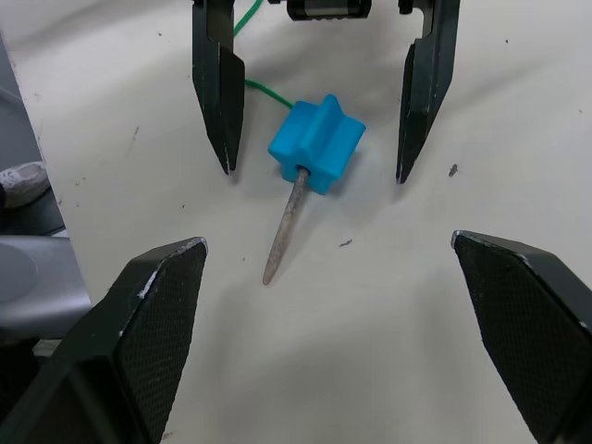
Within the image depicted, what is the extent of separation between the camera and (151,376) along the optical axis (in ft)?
0.216

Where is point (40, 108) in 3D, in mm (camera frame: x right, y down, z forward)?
(-136, -58, 190)

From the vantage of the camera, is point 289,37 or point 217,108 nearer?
point 217,108

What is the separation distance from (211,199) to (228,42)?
68 mm

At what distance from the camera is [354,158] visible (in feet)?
0.535

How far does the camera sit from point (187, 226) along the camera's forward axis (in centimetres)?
15.6

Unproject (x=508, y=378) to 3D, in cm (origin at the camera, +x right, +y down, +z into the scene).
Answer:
(4.5, 3.4, 7.5)

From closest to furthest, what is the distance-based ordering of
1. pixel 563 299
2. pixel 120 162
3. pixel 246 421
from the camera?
pixel 563 299, pixel 246 421, pixel 120 162

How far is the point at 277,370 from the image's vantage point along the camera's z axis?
12.8 cm

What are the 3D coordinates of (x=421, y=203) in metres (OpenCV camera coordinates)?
(0.053, -0.007, 0.154)

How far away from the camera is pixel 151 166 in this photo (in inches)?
6.70

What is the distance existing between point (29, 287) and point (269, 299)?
282mm

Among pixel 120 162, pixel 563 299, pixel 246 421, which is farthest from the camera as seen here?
pixel 120 162

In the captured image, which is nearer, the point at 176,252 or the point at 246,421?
the point at 176,252

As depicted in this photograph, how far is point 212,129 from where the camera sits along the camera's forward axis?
147 millimetres

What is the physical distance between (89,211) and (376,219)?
0.128m

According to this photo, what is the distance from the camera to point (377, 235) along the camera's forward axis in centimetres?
14.9

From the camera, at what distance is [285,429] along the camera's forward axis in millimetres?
118

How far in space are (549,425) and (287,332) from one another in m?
0.086

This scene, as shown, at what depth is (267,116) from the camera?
17.5 cm

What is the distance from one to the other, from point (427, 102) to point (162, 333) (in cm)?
11.5

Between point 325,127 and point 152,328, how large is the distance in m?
0.102

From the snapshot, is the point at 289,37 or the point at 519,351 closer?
the point at 519,351
